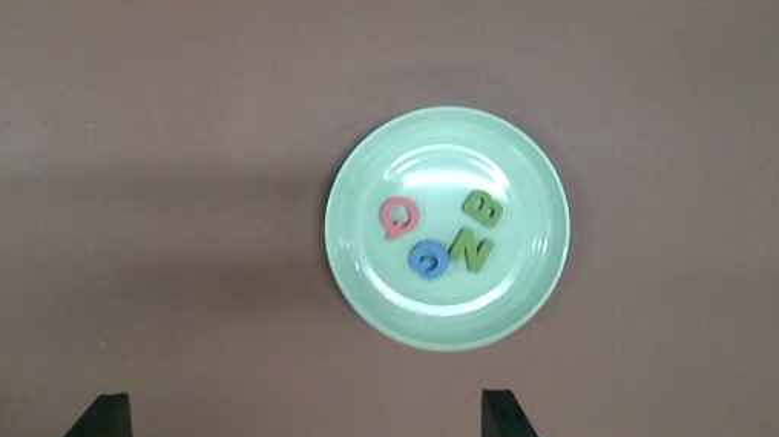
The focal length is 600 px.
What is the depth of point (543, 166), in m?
0.481
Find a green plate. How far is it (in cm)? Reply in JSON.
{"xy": [450, 213], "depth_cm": 49.9}
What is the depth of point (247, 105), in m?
0.507
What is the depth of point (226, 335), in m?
0.513
